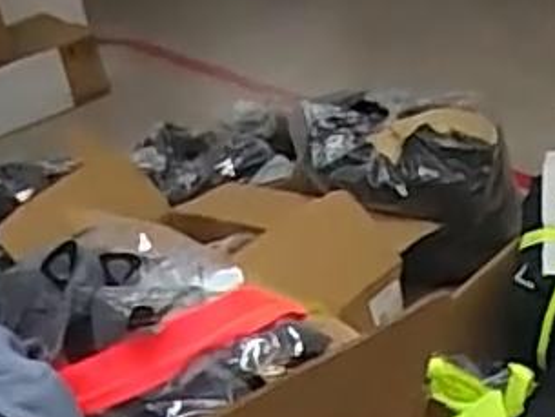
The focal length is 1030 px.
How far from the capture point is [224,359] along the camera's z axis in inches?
38.46

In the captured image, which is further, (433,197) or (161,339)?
(433,197)

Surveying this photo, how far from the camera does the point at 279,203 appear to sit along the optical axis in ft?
5.949

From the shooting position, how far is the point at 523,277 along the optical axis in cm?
149.4

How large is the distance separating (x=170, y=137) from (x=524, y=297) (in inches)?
43.42

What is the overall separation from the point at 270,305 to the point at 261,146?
1.182 m

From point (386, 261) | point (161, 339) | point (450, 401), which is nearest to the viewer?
point (161, 339)

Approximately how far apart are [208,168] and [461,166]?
70.4 centimetres

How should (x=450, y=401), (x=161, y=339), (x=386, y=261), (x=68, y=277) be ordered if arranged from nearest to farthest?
1. (x=161, y=339)
2. (x=68, y=277)
3. (x=450, y=401)
4. (x=386, y=261)

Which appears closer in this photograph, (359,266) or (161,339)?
(161,339)

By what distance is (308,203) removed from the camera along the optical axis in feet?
5.790

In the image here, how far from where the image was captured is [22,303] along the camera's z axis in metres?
1.118

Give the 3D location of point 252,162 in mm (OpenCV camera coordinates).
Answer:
(-53, -97, 2228)

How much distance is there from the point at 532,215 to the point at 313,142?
411mm

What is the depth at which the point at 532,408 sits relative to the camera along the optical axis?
4.268 ft

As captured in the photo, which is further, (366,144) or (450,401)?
(366,144)

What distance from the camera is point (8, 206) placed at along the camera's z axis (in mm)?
1870

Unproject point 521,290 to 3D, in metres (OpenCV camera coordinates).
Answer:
(0.359, 0.120, 1.487)

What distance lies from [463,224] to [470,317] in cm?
29.4

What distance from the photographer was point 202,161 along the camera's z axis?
2.260 meters

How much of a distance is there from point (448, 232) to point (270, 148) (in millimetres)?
580

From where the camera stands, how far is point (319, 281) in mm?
1691

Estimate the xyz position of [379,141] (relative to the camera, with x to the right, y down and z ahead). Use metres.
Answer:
(0.182, -0.121, 1.836)
